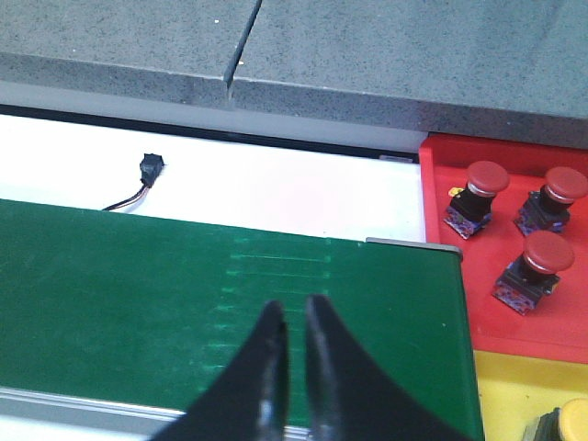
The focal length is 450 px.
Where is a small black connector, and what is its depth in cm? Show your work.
Position in the image: (152, 164)
Edge pixels: (144, 184), (156, 154)
Span in pixels = sqrt((156 - 144)^2 + (184 - 154)^2) = 32 px
Actual span ≈ 3.7 cm
Distance from the camera = focal length * actual span / span in pixels = 450 * 3.7 / 32 = 52.0 cm
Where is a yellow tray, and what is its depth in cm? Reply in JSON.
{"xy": [521, 388], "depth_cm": 36.6}
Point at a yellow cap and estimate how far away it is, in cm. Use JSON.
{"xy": [574, 411], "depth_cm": 24.5}
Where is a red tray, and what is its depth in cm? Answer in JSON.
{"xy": [552, 331], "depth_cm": 39.6}
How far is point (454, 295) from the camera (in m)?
0.343
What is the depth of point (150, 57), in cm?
48.0
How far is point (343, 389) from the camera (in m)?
0.073
